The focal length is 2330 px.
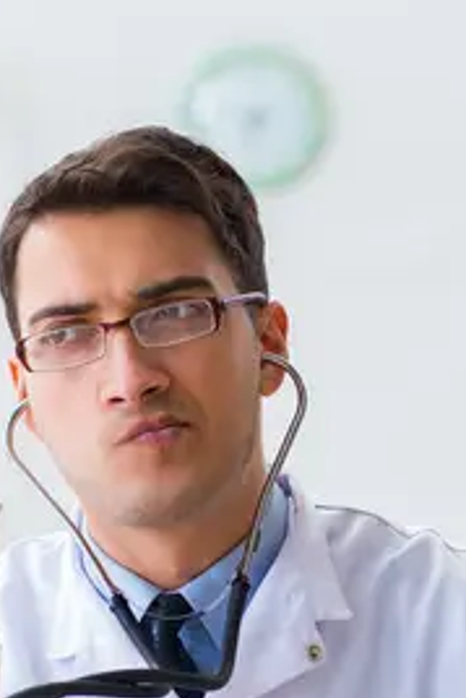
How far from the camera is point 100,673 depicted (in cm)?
182

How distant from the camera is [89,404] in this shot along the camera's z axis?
181 centimetres

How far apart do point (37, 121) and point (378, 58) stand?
66 centimetres

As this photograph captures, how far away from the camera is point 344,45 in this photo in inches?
178

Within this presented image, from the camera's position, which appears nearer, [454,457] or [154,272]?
[154,272]

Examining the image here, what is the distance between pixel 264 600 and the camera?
74.8 inches

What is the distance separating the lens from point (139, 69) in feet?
14.8

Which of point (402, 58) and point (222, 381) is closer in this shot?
point (222, 381)

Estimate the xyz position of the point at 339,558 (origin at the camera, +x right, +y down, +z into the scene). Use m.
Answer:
(0.09, 0.18, 1.99)

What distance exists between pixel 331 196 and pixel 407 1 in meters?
0.40

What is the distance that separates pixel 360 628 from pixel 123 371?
12.5 inches

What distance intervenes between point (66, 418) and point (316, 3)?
281 cm

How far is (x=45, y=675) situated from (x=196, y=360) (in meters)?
0.30

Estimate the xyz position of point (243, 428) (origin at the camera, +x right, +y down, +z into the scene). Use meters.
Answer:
(0.01, 0.06, 1.90)

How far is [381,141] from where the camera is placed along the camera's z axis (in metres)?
4.50

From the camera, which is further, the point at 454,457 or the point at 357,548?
the point at 454,457

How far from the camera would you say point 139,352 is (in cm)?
182

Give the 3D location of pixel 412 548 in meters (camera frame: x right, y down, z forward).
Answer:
(0.16, 0.17, 2.01)

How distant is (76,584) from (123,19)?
270 centimetres

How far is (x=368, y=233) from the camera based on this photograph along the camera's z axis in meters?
4.50

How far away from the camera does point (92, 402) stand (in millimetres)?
1813
